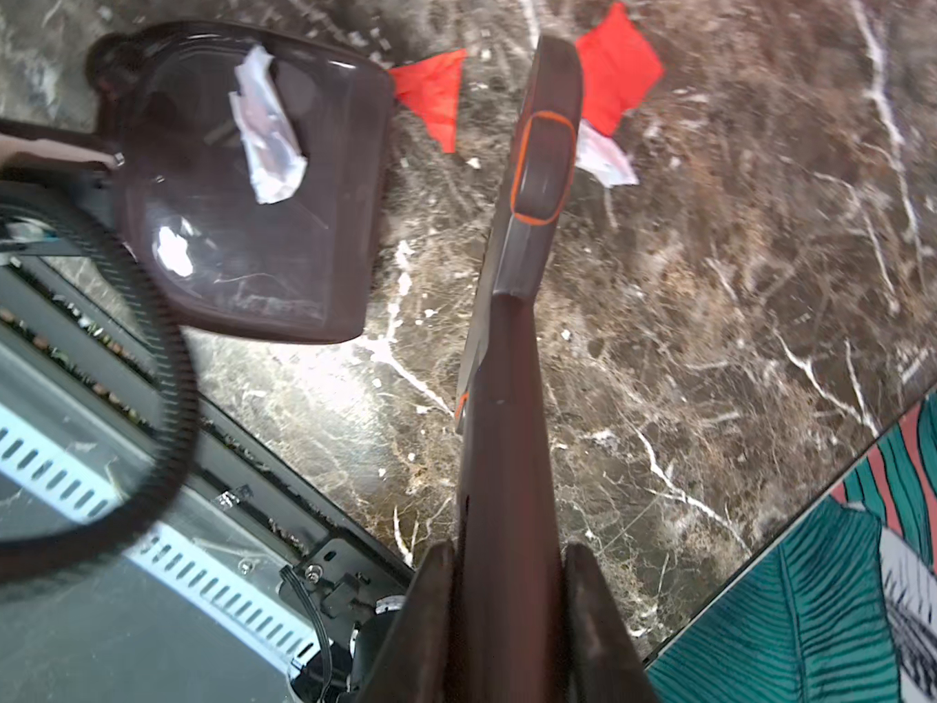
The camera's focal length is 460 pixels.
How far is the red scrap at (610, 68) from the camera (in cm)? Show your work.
Actual span ~ 6.4 cm
Opposite edges: (579, 39), (643, 98)
Span in the image = sqrt((643 - 579)**2 + (98 - 39)**2) = 87 px
Distance from the camera = focal length * actual span / span in the image = 460 * 6.4 / 87 = 33.8 cm
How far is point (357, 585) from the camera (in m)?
0.385
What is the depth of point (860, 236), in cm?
42.6
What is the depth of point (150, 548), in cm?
35.5
